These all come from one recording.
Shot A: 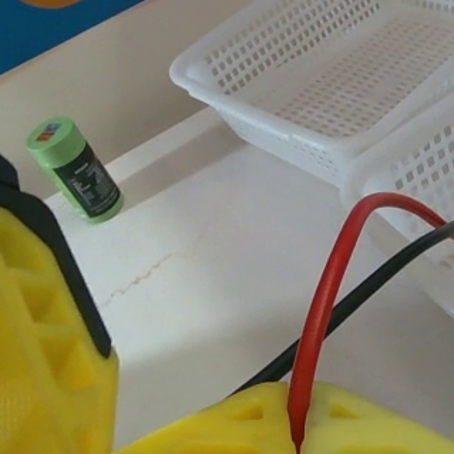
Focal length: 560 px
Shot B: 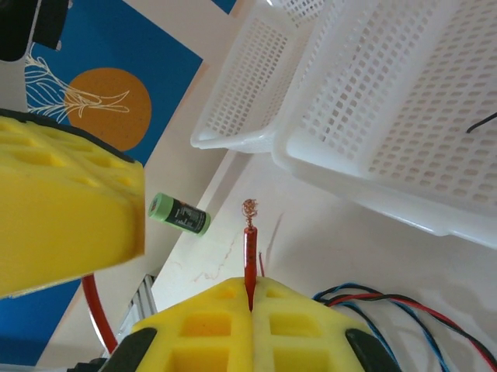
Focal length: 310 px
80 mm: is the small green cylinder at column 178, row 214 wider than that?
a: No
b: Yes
a
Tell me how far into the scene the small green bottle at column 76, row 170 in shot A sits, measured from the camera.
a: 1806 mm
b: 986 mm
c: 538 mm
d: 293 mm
c
